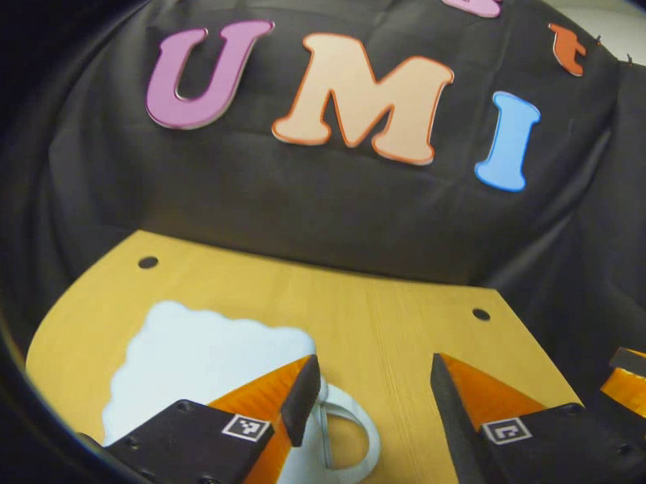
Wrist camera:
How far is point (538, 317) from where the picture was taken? I'd say 64.2 cm.
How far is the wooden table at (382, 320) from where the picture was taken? I'd say 50.4 cm.
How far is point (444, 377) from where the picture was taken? I'd say 10.3 cm.
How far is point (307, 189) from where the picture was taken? I'd say 55.3 cm.
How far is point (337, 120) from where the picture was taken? I'd say 47.5 cm.
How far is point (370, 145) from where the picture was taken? I'd say 50.3 cm.
